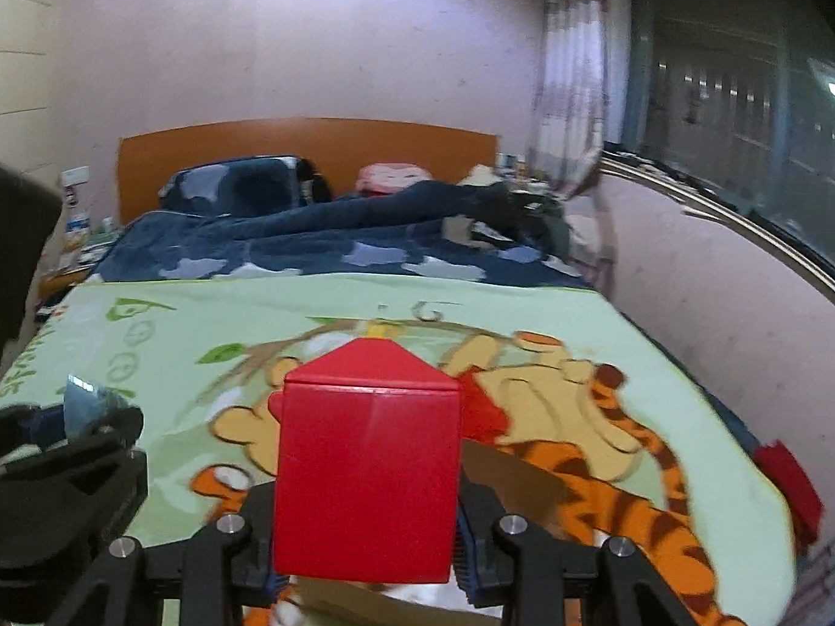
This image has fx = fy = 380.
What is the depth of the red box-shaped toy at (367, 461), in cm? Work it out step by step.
Physical span ≈ 4.0 cm
Edge pixels: (277, 461), (461, 461)
Span in the image = 461 − 277 = 184 px
Depth = focal length × physical span ÷ span in the image = 380 × 4.0 ÷ 184 = 8.3 cm
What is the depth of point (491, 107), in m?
1.622
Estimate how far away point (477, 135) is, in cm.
166.5
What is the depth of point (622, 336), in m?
0.859
